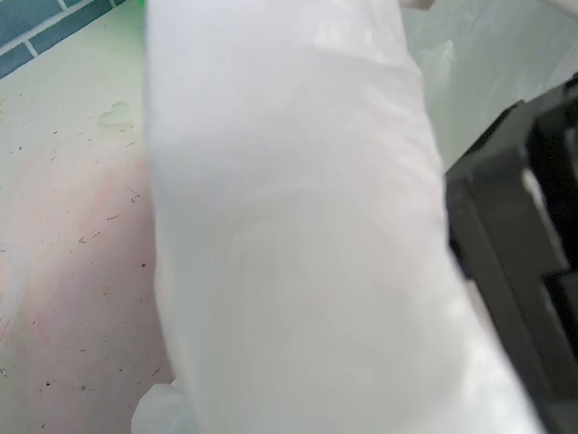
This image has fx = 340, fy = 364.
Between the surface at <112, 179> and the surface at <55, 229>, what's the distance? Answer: About 6.3 cm.
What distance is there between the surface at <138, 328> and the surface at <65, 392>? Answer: About 6.1 cm.
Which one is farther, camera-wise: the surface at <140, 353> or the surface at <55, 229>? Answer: The surface at <55, 229>.
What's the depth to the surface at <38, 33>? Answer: About 49.4 cm.
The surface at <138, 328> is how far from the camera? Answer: About 27.8 cm.
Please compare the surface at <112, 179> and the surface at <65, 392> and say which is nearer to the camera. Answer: The surface at <65, 392>.
